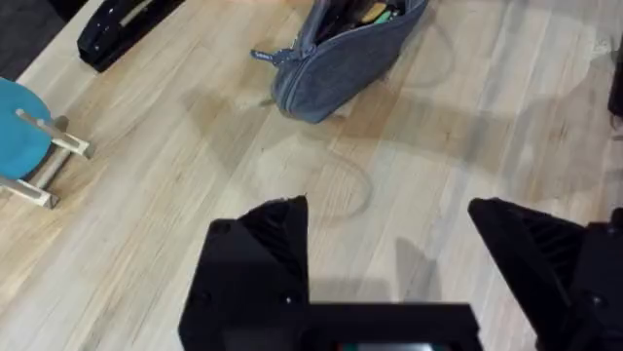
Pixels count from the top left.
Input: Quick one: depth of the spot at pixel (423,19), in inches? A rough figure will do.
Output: 19
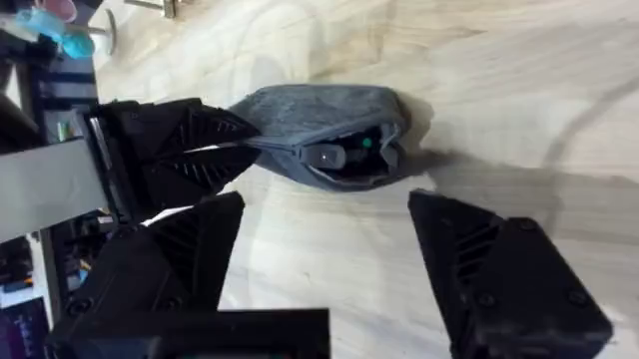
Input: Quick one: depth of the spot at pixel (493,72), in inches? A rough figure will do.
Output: 10
